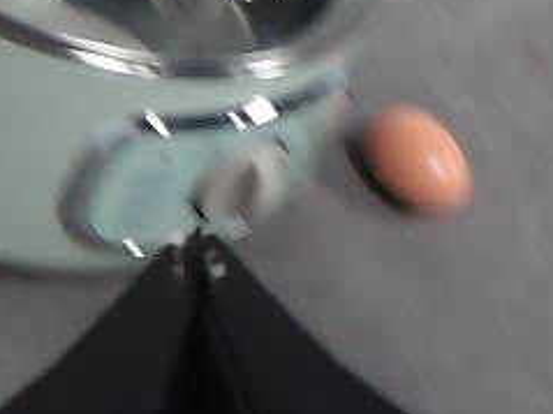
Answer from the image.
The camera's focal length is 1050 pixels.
The true width of the brown-orange egg located at (417, 160) is 61 mm.
The round knob located at (241, 190) and the brown-orange egg located at (417, 160) differ in depth, and the closer of them is the round knob.
